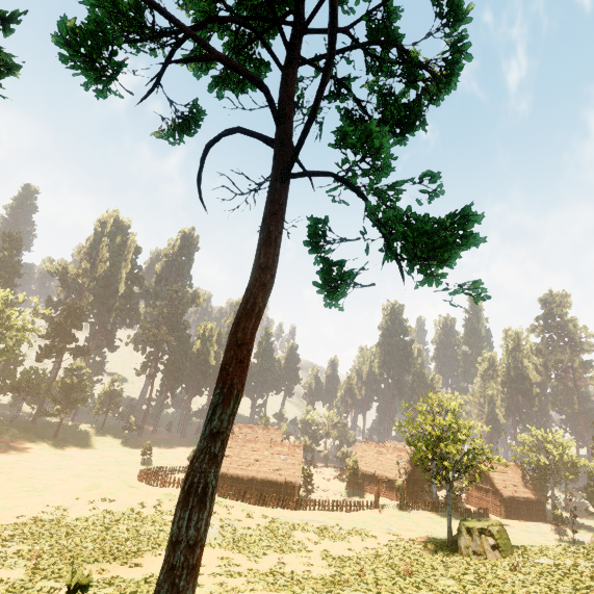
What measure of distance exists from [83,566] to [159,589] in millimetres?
20013

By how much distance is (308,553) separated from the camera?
25.9 metres

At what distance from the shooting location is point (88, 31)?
698 cm

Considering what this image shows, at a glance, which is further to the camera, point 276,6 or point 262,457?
point 262,457

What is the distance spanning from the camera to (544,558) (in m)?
21.7

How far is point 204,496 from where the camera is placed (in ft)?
19.7

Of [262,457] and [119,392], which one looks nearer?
[262,457]

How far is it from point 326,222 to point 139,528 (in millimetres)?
29341

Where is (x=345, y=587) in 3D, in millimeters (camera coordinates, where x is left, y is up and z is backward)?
(-2781, -16334, -18426)

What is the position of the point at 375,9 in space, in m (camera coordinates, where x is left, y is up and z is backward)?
(-2.31, 8.42, -9.82)

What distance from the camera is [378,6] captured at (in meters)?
9.77

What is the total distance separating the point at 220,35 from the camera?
352 inches

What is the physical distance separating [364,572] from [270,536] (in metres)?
10.5

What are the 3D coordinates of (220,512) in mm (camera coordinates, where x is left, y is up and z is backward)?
(7109, -20047, -30943)

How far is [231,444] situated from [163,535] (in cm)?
2471

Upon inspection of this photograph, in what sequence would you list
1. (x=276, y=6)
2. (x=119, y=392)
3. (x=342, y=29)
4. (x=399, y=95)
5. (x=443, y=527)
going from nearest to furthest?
(x=342, y=29), (x=276, y=6), (x=399, y=95), (x=443, y=527), (x=119, y=392)

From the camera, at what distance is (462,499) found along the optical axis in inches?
2365

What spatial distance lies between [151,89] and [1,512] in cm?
3527

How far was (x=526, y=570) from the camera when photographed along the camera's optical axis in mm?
19765

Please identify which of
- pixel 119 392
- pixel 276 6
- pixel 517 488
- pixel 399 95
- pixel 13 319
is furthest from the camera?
pixel 119 392

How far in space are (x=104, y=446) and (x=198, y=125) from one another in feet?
236

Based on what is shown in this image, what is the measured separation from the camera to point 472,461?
88.5 feet

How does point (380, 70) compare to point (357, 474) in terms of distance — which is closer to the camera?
point (380, 70)
